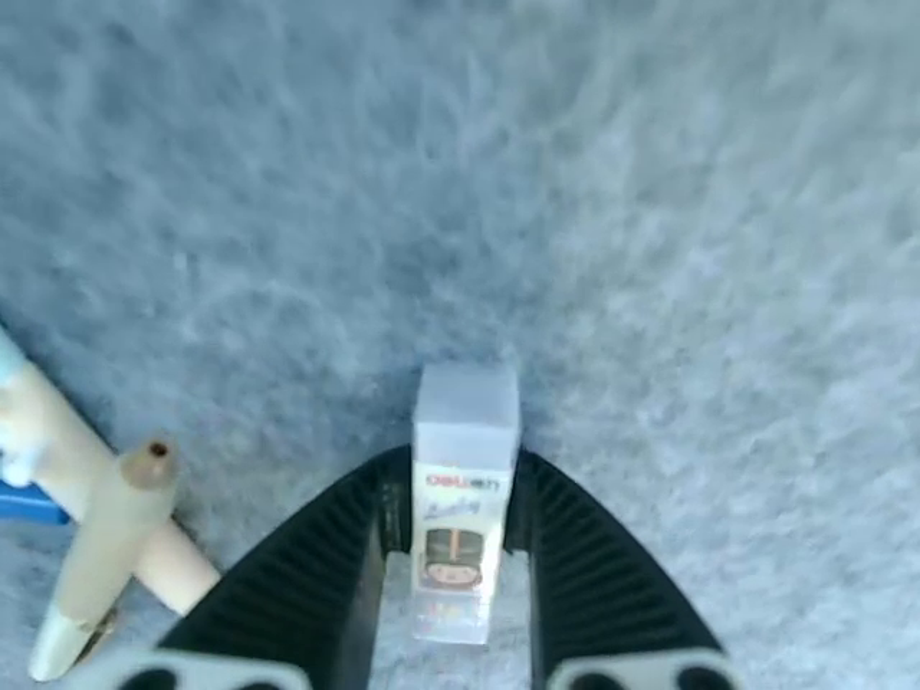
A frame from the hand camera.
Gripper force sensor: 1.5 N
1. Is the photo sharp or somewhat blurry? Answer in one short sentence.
The photo is somewhat blurry.
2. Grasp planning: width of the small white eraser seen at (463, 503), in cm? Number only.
1.6
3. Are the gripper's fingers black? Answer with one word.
Yes
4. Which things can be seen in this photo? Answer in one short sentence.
A white block-shaped item with a printed label, black gripper fingers, beige pen-like objects and a bit of something blue are in view on a mottled grey surface.
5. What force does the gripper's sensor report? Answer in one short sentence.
The gripper's force sensor reports 1.5 N.
